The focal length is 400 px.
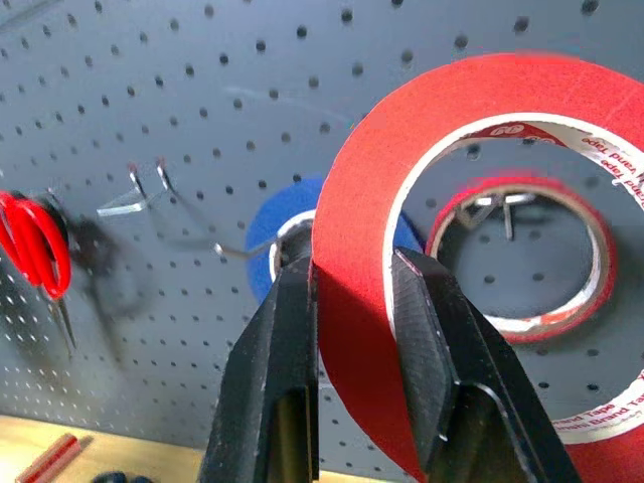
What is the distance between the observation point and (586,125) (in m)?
0.093

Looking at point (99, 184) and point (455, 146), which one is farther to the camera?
point (99, 184)

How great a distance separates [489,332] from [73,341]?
43.1cm

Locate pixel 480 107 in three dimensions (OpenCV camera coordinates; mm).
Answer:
(40, -33, 97)

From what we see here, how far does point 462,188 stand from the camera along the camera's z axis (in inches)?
7.72

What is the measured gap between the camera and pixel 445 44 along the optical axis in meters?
0.179

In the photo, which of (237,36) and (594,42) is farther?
(237,36)

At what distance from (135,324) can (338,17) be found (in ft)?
0.957

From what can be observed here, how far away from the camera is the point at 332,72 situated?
20.1 cm

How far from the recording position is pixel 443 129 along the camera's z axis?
98mm

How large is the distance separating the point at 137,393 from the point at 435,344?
406mm

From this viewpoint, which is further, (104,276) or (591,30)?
(104,276)

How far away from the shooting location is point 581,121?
3.67 inches

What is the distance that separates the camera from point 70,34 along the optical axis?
0.245m

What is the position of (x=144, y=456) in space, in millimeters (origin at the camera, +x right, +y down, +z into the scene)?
(-177, 223, 406)

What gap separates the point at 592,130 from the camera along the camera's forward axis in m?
0.093

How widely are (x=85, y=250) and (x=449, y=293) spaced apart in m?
0.330

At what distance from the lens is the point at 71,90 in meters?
0.263

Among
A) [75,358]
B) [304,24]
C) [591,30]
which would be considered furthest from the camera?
[75,358]

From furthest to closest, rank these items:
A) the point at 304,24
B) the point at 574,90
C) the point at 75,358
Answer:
the point at 75,358 → the point at 304,24 → the point at 574,90

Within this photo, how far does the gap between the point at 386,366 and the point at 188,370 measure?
30.0cm

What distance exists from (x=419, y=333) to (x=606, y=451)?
64 millimetres

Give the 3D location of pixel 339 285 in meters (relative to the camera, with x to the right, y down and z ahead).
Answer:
(0.006, 0.010, 0.093)
